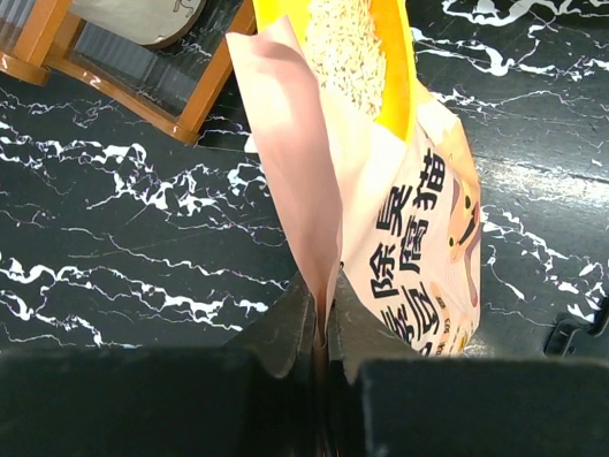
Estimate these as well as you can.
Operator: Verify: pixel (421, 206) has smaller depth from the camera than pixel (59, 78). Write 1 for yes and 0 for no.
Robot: 1
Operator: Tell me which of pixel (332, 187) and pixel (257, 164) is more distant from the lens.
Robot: Out of pixel (332, 187) and pixel (257, 164), the one further from the camera is pixel (257, 164).
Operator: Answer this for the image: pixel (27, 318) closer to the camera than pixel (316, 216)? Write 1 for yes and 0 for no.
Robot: 0
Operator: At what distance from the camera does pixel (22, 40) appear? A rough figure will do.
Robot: The depth of pixel (22, 40) is 0.29 m.
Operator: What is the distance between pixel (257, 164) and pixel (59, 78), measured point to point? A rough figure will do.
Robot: Taking depth into account, pixel (257, 164) and pixel (59, 78) are 0.25 m apart.
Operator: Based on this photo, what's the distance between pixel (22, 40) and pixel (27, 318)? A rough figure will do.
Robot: Straight-line distance, pixel (22, 40) to pixel (27, 318): 0.33 m.
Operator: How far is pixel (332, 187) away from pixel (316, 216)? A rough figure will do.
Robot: The distance of pixel (332, 187) from pixel (316, 216) is about 0.01 m.
